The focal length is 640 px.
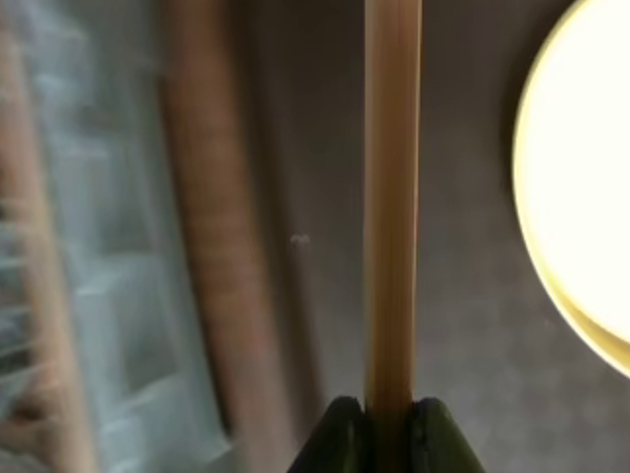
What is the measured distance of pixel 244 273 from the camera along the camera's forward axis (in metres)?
0.262

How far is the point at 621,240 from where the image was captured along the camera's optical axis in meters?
0.252

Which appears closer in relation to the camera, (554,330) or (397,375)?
(397,375)

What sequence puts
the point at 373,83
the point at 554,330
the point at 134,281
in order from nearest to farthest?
the point at 373,83 < the point at 134,281 < the point at 554,330

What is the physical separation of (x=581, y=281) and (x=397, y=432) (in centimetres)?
18.8

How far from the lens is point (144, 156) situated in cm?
23.7

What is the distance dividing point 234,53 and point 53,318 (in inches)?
4.96

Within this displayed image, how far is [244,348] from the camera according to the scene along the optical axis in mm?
261

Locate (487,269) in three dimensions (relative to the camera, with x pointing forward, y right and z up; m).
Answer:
(0.258, 0.072, -0.014)

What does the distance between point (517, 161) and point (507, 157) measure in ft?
0.045

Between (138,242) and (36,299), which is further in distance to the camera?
(36,299)

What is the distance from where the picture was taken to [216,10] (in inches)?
10.43

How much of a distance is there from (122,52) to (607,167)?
19.5cm

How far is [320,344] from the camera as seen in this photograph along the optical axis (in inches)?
10.27

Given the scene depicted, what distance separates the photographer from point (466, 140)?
0.259 metres

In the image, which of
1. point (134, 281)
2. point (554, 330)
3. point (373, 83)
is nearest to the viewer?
point (373, 83)

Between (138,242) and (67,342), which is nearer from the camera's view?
(138,242)

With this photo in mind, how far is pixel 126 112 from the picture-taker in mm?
229

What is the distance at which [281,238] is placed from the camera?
26.2 cm

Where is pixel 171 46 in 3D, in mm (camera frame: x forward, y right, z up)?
(266, -58, 78)

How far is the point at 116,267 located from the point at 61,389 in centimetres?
8.2

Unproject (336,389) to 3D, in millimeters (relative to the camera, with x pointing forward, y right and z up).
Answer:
(260, 9, -61)

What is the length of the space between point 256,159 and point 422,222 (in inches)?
2.87
